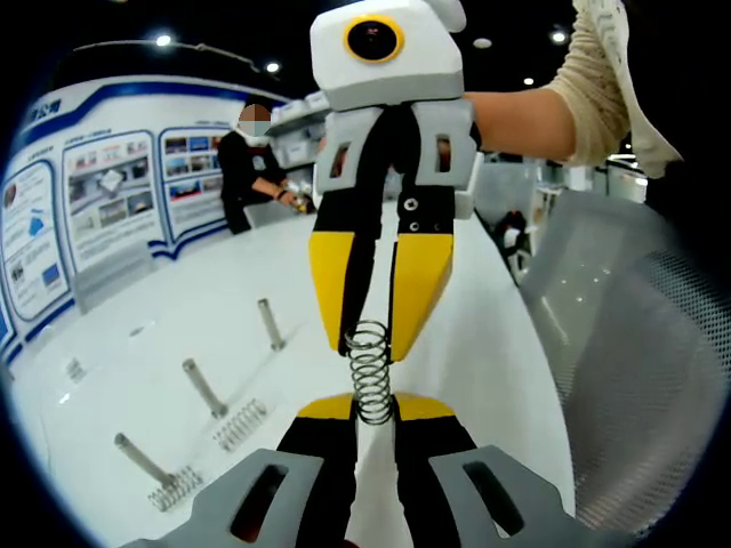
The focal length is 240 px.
[request] Of the point at x=322, y=251 and the point at x=458, y=461, which lies nearer to the camera?
[reply] point at x=458, y=461
[request] Compare the point at x=420, y=268 with the point at x=281, y=367: which one is closer to the camera?
[reply] point at x=420, y=268
[request] The point at x=420, y=268 to the point at x=297, y=97, how far, in meters? Just the number.
[reply] 4.203
[request] If you measured straight from the point at x=458, y=461 to the point at x=281, y=367 with a ruler, what would you get, in meters? Just the number.
[reply] 0.200
[request] How far off is the point at x=297, y=97 from whoever took this picture, in meters? Just the number.
[reply] 2.916
